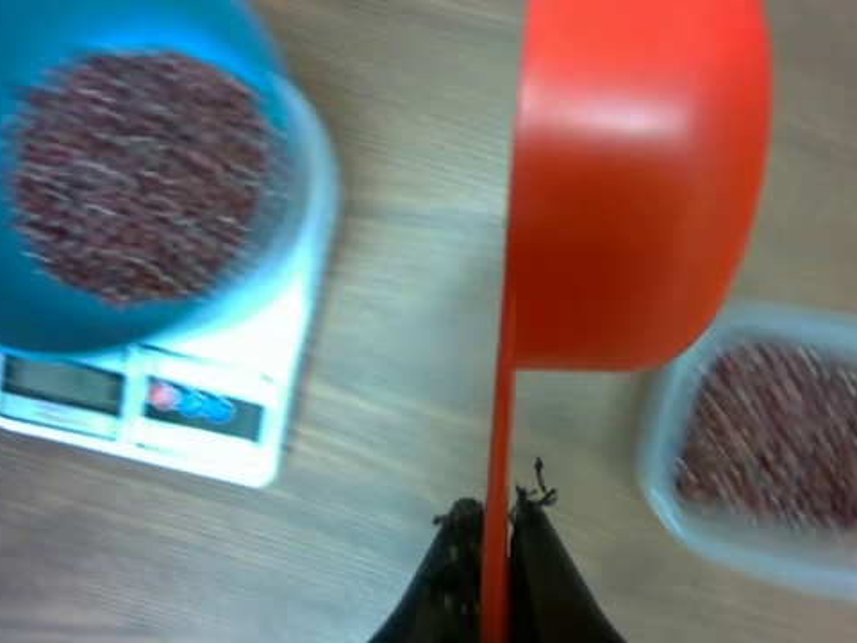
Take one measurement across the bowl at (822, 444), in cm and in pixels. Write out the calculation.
True size ≈ 16.2 cm
Opposite edges: (787, 587), (854, 318)
Apparent size = √((854 − 787)² + (587 − 318)²) = 277 px
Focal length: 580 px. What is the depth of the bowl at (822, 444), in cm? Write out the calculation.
Depth = focal length × true size / apparent size = 580 × 16.2 / 277 = 33.9 cm
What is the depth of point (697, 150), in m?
0.09
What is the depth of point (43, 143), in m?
0.26
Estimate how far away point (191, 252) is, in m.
0.27
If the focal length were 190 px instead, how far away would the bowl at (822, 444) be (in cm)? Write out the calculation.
Depth = focal length × true size / apparent size = 190 × 16.2 / 277 = 11.1 cm
